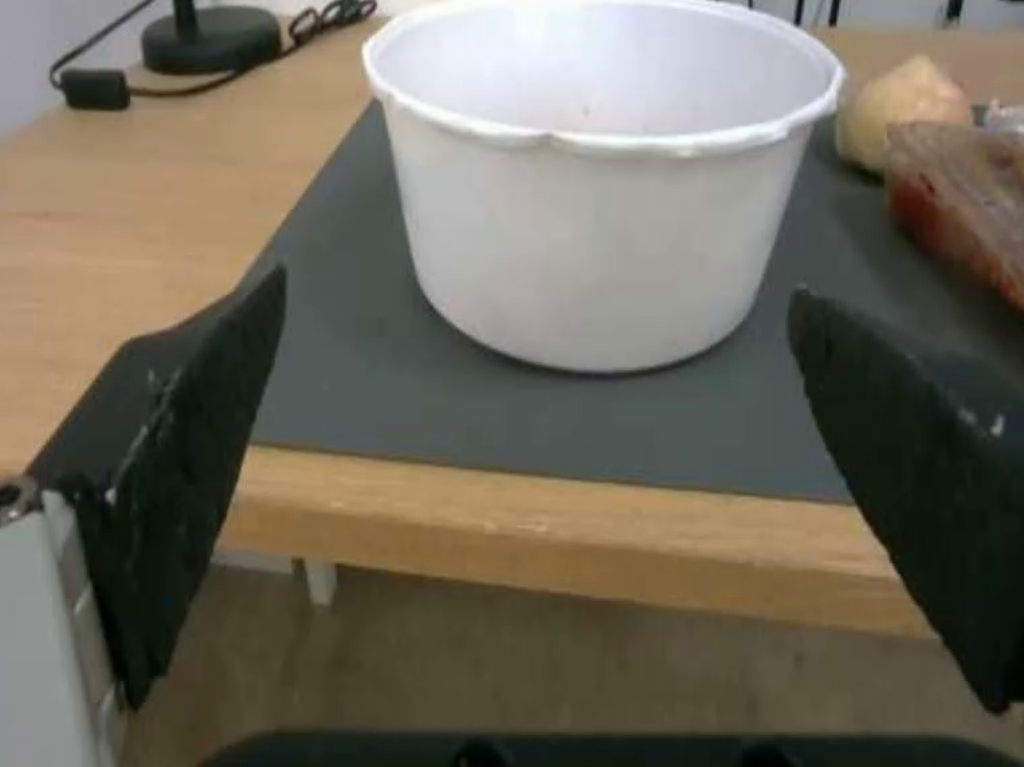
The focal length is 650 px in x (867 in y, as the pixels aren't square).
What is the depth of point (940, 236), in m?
0.351
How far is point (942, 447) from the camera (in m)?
0.085
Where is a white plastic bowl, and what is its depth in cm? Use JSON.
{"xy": [599, 146], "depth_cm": 22.3}
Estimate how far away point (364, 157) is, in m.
0.472
